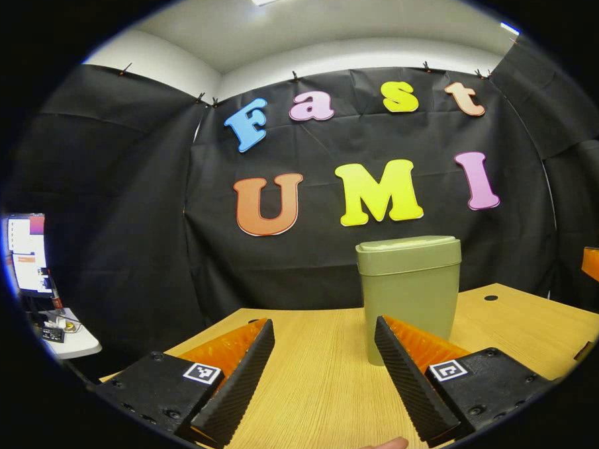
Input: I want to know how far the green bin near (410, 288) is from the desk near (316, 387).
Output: 26.5 centimeters
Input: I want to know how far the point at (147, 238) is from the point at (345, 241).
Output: 78.6 centimeters
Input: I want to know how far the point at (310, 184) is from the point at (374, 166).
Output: 27.9 centimeters
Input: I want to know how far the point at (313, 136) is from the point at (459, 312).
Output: 95.6 centimeters
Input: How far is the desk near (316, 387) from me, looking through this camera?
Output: 26.8 centimeters
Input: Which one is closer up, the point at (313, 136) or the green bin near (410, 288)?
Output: the green bin near (410, 288)
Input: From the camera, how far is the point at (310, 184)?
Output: 86.2 centimeters
